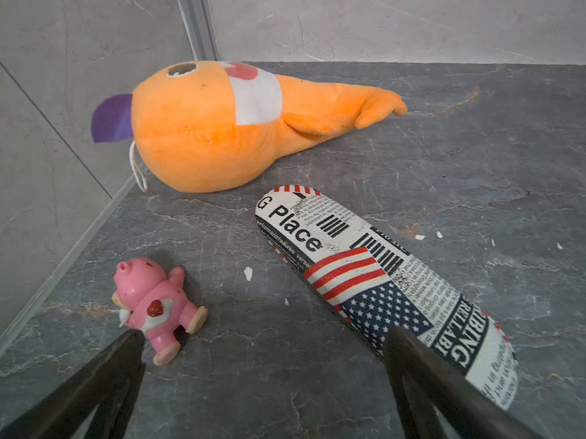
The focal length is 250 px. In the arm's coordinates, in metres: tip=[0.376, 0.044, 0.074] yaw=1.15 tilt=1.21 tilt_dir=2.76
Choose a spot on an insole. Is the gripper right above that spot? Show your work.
Insole: pixel (352, 260)
Going straight down, the gripper lands at: (275, 380)
Error right in the image: about 0.049 m
Error up in the image: about 0.048 m
Image right, in the arm's axes = (cos(yaw), sin(yaw)) = (cos(1.15), sin(1.15)) = (0.408, 0.913)
Image up, in the arm's axes = (-sin(yaw), cos(yaw)) = (-0.913, 0.408)
Move = error right * image right + error up * image up = 0.049 * (0.408, 0.913) + 0.048 * (-0.913, 0.408) = (-0.024, 0.064) m
New position = tip + move = (0.376, 0.044) + (-0.024, 0.064) = (0.352, 0.108) m
Length of the move = sqrt((-0.024)^2 + 0.064^2) = 0.068 m
Lined up (within 0.02 m)? 0.068 >= 0.02, so no
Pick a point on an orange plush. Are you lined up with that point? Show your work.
Orange plush: pixel (202, 127)
Going straight down, the gripper lands at: (275, 380)
Error right in the image: about -0.037 m
Error up in the image: about 0.118 m
Image right, in the arm's axes = (cos(yaw), sin(yaw)) = (cos(1.15), sin(1.15)) = (0.408, 0.913)
Image up, in the arm's axes = (-sin(yaw), cos(yaw)) = (-0.913, 0.408)
Move = error right * image right + error up * image up = -0.037 * (0.408, 0.913) + 0.118 * (-0.913, 0.408) = (-0.123, 0.014) m
New position = tip + move = (0.376, 0.044) + (-0.123, 0.014) = (0.253, 0.058) m
Length of the move = sqrt((-0.123)^2 + 0.014^2) = 0.124 m
Lined up (within 0.02 m)? 0.124 >= 0.02, so no
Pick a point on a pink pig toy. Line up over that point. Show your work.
Pink pig toy: pixel (153, 299)
Going straight down, the gripper lands at: (275, 380)
Error right in the image: about -0.068 m
Error up in the image: about 0.035 m
Image right, in the arm's axes = (cos(yaw), sin(yaw)) = (cos(1.15), sin(1.15)) = (0.408, 0.913)
Image up, in the arm's axes = (-sin(yaw), cos(yaw)) = (-0.913, 0.408)
Move = error right * image right + error up * image up = -0.068 * (0.408, 0.913) + 0.035 * (-0.913, 0.408) = (-0.060, -0.048) m
New position = tip + move = (0.376, 0.044) + (-0.060, -0.048) = (0.316, -0.004) m
Length of the move = sqrt((-0.060)^2 + (-0.048)^2) = 0.077 m
Already lined up (within 0.02 m)? 0.077 >= 0.02, so no
